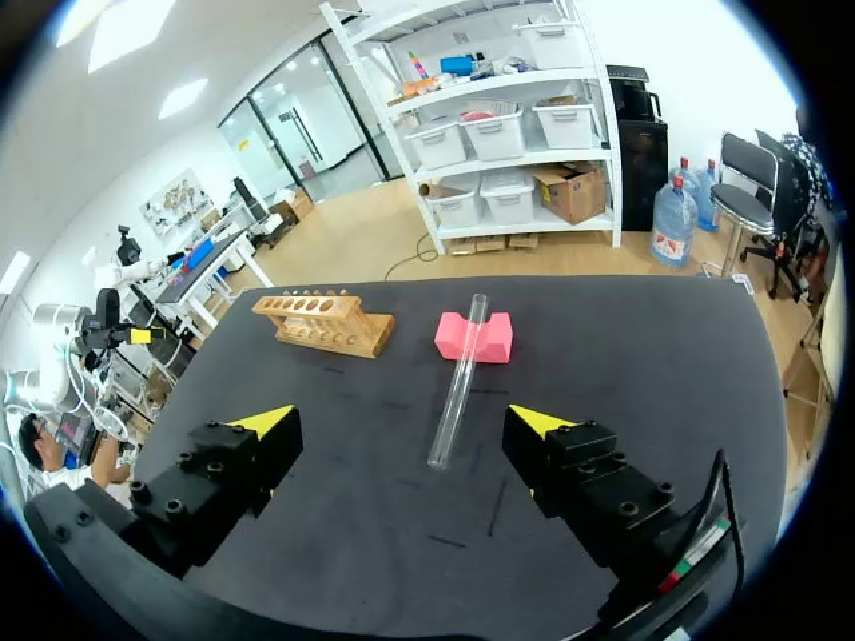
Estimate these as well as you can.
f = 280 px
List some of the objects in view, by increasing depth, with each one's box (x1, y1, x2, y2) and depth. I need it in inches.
pink block: [434, 312, 513, 363], 11.0 in
wooden test tube rack: [252, 290, 394, 358], 15.4 in
white plastic bin: [533, 104, 594, 148], 37.6 in
white plastic bin: [460, 108, 525, 160], 42.9 in
brown cardboard box: [529, 162, 605, 224], 46.1 in
white plastic bin: [405, 116, 466, 168], 49.5 in
white plastic bin: [480, 168, 534, 224], 53.3 in
white plastic bin: [425, 174, 484, 228], 61.5 in
brown cardboard box: [508, 232, 538, 250], 61.6 in
brown cardboard box: [476, 235, 506, 252], 65.6 in
brown cardboard box: [199, 208, 222, 232], 137.1 in
brown cardboard box: [267, 188, 314, 220], 149.9 in

